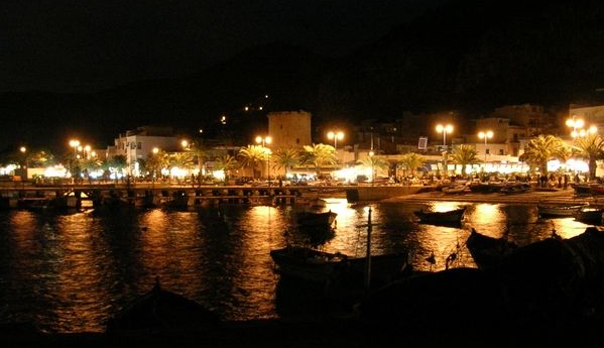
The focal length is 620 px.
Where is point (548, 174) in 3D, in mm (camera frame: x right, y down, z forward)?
(26374, 3, 65081)

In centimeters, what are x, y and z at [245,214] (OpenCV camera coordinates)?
(-476, 341, 5240)

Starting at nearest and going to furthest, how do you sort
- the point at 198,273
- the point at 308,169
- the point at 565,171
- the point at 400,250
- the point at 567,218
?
the point at 198,273 → the point at 400,250 → the point at 567,218 → the point at 565,171 → the point at 308,169

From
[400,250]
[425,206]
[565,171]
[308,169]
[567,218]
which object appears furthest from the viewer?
[308,169]

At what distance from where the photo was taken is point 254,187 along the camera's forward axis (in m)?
68.5

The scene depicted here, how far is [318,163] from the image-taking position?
77350 millimetres

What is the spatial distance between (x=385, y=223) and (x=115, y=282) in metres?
22.1

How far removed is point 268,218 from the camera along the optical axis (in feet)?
161

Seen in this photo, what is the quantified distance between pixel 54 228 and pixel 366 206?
87.9 ft

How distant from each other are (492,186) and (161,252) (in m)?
36.0

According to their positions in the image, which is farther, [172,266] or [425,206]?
[425,206]

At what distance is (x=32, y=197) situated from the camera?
2574 inches

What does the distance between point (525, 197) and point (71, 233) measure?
37196mm

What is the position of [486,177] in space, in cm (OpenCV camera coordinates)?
(2014, 33, 6653)

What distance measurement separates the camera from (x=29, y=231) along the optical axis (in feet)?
140

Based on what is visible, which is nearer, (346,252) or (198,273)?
(198,273)

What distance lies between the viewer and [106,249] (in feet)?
111

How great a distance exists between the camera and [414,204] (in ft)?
185

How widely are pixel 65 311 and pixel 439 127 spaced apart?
4913 cm

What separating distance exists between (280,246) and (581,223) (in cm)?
2041

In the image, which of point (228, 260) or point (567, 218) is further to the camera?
point (567, 218)

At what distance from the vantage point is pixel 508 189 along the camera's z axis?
56417mm

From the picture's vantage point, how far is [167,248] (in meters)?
33.9
